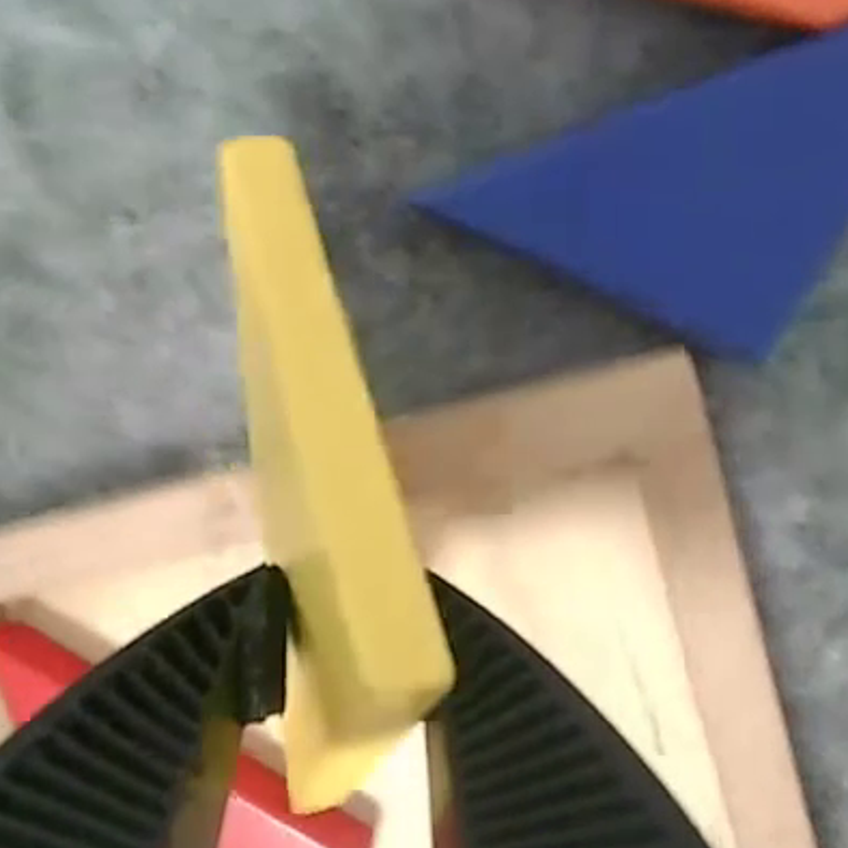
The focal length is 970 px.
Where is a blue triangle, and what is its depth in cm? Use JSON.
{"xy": [700, 203], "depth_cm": 11.5}
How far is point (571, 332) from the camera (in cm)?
13.1
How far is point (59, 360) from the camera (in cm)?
14.8
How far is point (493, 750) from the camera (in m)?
0.095
